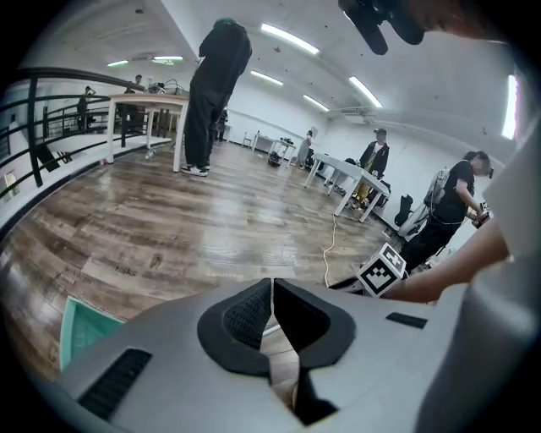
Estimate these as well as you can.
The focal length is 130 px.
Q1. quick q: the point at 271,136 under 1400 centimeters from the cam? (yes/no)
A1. Yes.

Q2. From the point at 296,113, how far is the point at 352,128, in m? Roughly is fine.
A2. 2.70

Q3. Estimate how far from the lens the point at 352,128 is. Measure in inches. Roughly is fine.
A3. 175

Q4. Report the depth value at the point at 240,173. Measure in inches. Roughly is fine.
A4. 72

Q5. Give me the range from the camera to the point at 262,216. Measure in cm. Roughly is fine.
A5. 105

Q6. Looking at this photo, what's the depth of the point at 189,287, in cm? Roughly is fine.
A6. 41

